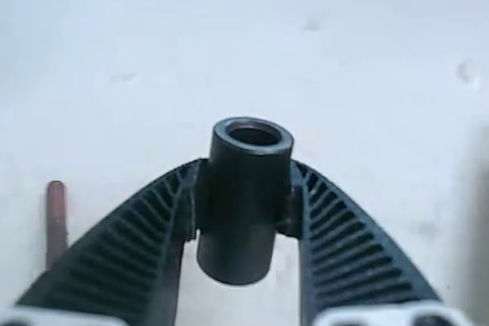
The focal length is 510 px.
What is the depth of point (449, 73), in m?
0.360
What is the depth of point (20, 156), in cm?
30.2
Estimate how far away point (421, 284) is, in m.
0.089
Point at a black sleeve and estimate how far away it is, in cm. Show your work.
Pixel: (249, 159)
Endpoints: (236, 284), (250, 118)
Apparent size = √((250 - 236)² + (284 - 118)²) = 167 px
Physical size ≈ 4.4 cm
Depth = focal length × physical size / apparent size = 510 × 4.4 / 167 = 13.4 cm
